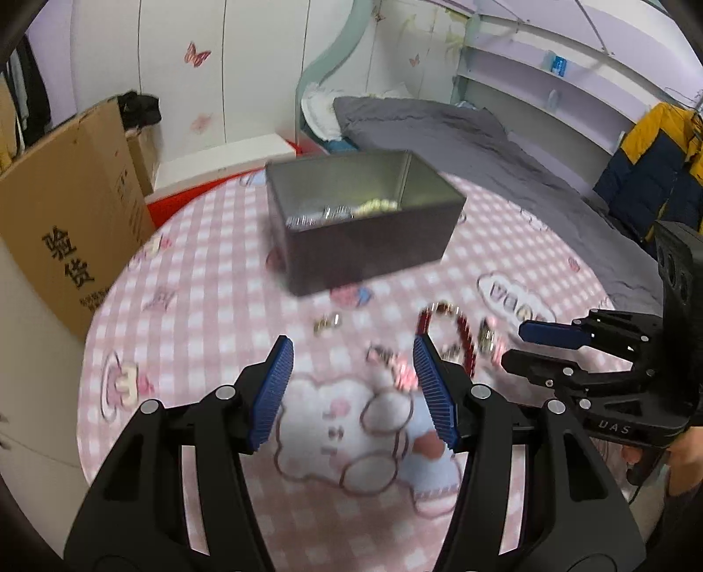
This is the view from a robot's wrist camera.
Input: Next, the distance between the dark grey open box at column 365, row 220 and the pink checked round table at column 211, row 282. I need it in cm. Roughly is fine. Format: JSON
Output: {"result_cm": 13}
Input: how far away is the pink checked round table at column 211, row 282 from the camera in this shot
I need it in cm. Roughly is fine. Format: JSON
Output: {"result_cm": 20}
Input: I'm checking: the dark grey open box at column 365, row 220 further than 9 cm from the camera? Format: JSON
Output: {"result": true}
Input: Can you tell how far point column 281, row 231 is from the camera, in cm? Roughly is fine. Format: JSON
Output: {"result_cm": 17}
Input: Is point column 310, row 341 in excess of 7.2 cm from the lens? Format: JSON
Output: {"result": true}
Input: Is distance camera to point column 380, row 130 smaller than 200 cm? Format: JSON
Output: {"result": true}
